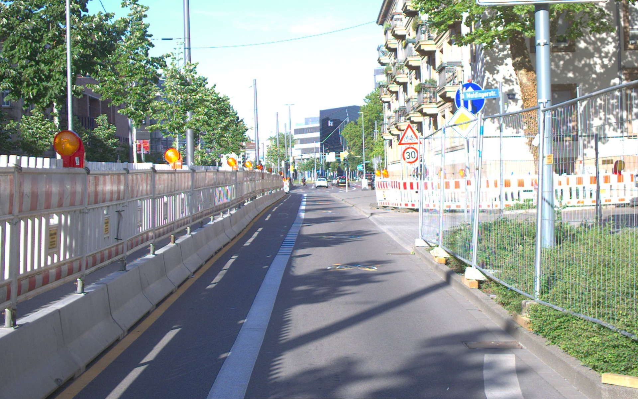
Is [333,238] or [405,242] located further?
[333,238]

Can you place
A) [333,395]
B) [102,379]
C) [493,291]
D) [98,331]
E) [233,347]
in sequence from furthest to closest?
[493,291] > [233,347] > [98,331] > [102,379] > [333,395]

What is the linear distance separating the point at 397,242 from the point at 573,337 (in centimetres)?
1514

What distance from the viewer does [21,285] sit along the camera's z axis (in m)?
7.48

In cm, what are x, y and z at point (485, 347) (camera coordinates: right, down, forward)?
(152, 136, 1026)

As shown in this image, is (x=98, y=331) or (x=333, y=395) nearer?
(x=333, y=395)

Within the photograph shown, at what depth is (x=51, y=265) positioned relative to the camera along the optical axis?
27.2 feet

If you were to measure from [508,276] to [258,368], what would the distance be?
5.30 metres

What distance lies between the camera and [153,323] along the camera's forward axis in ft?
38.4

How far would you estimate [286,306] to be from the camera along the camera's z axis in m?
13.2

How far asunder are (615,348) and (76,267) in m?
4.19

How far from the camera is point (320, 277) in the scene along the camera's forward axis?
656 inches

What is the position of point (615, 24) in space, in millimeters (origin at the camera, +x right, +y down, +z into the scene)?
(9240, -5249, 35167)

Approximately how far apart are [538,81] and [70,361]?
28360 mm

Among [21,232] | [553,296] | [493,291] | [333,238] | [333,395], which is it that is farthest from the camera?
[333,238]

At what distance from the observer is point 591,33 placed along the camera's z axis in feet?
134

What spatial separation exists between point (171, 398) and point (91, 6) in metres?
16.3

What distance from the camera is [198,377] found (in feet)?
28.4

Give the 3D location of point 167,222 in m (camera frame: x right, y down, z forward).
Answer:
(-1.91, 0.34, 14.53)

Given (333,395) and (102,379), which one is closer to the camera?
(333,395)

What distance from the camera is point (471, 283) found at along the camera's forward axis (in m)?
14.4

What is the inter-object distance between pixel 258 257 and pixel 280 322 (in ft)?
27.3

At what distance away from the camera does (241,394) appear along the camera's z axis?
797 cm
